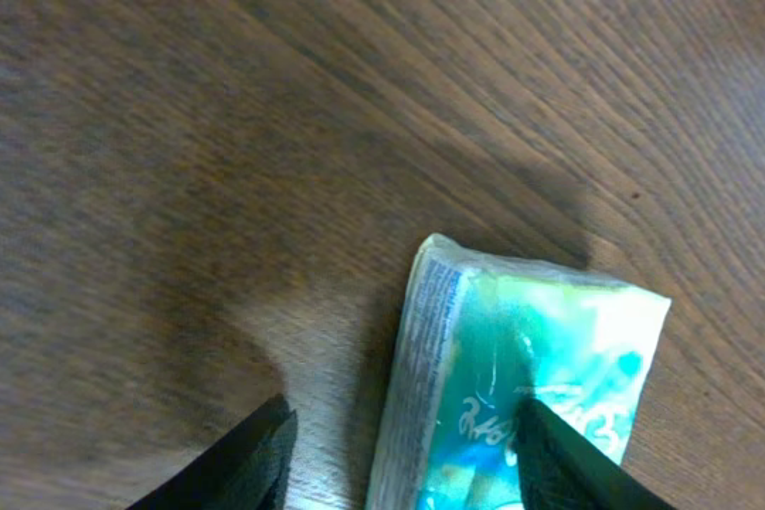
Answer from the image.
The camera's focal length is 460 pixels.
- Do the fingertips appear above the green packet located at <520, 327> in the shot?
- No.
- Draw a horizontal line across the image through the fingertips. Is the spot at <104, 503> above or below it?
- The spot at <104, 503> appears below the fingertips in the image.
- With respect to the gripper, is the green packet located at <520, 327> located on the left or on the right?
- Looks like right.
